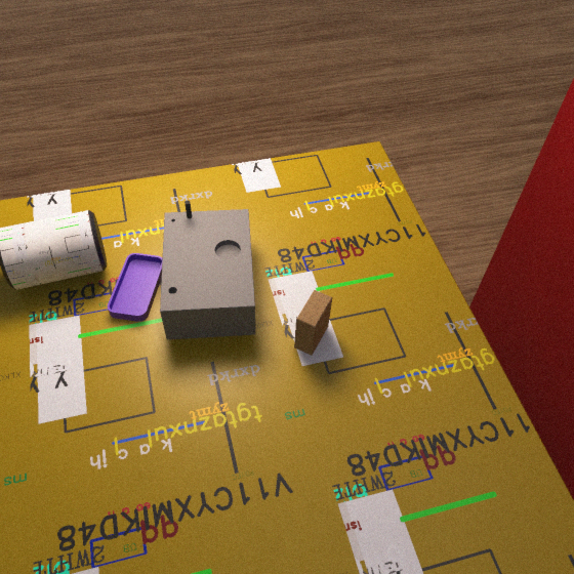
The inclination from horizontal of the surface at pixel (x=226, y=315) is 90°.
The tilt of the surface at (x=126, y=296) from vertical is 90°.
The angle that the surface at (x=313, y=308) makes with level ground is 0°.
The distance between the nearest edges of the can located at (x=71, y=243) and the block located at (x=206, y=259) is 7.1 centimetres.
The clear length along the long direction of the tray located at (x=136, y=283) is 8.6 centimetres.
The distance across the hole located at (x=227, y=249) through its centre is 3.0 centimetres.
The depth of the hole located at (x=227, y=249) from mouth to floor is 0.8 centimetres.
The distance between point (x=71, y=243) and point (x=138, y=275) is 9.1 centimetres.
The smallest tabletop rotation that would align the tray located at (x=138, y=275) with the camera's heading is 6°.
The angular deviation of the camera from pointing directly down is 37°.
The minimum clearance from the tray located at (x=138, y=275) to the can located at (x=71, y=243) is 1.8 centimetres.
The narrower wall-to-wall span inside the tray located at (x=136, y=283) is 4.2 centimetres.
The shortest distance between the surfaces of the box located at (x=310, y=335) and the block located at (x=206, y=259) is 4.7 centimetres.
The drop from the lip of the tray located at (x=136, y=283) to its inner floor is 1.0 centimetres.
